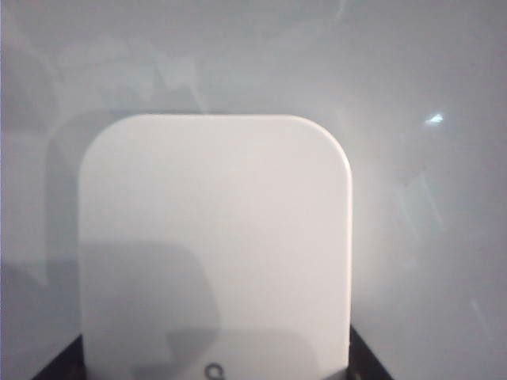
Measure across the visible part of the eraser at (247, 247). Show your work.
Real span ~ 6.5 cm
Opposite edges: (79, 247), (351, 247)
Span in pixels = 351 - 79 = 272 px
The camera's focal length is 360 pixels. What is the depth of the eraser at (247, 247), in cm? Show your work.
Distance = focal length * real span / span in pixels = 360 * 6.5 / 272 = 8.6 cm
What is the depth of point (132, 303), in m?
0.086
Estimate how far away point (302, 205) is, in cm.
8.6
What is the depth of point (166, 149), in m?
0.086
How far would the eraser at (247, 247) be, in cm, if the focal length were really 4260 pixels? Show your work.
Distance = focal length * real span / span in pixels = 4260 * 6.5 / 272 = 101.8 cm
